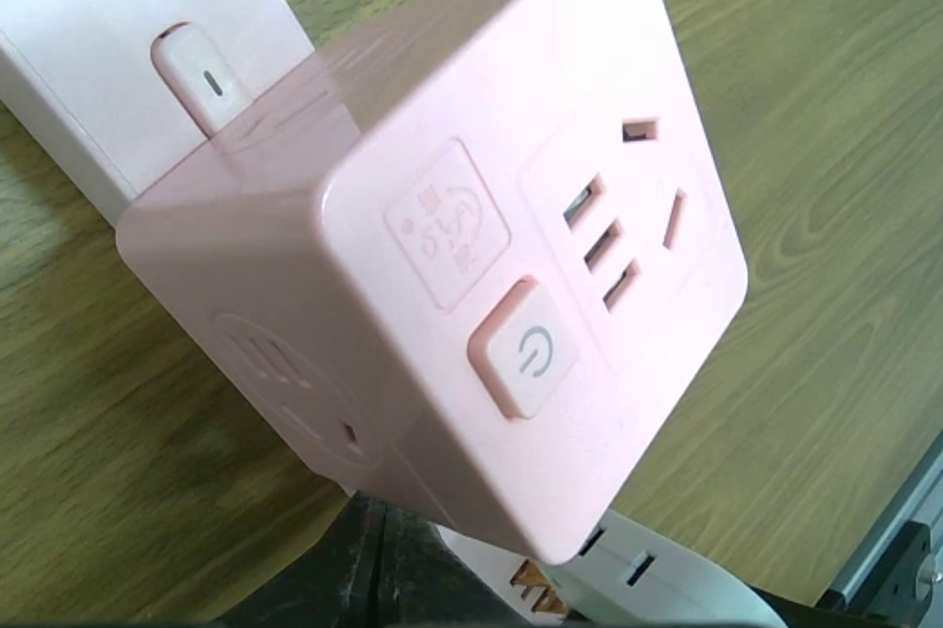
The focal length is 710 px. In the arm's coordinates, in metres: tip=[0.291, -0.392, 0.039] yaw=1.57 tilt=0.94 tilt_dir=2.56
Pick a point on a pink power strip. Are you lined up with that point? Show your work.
Pink power strip: at (440, 232)
Where the gripper would land if lowered vertically: (324, 473)
Gap right in the picture: about -0.031 m (measured parallel to the ground, though from here the point appears right of the landing spot)
Gap up in the picture: about 0.047 m
Picture right, in the arm's axes = (cos(yaw), sin(yaw)) = (cos(1.57), sin(1.57)) = (0.001, 1.000)
Picture up, in the arm's axes = (-sin(yaw), cos(yaw)) = (-1.000, 0.001)
Move = gap right * picture right + gap up * picture up = -0.031 * (0.001, 1.000) + 0.047 * (-1.000, 0.001) = (-0.047, -0.031) m
New position = tip + move = (0.291, -0.392) + (-0.047, -0.031) = (0.244, -0.423) m
Length of the move = sqrt((-0.047)^2 + (-0.031)^2) = 0.056 m
Lined up (within 0.02 m)? 0.056 >= 0.02, so no
